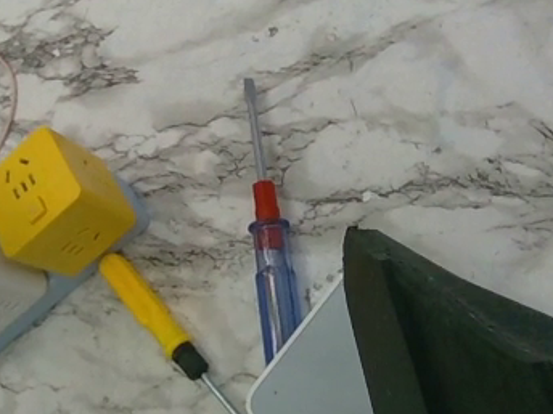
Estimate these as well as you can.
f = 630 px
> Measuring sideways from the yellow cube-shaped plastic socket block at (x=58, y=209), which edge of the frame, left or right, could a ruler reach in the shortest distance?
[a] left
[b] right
a
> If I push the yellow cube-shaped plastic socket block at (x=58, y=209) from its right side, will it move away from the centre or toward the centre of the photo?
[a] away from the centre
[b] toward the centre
a
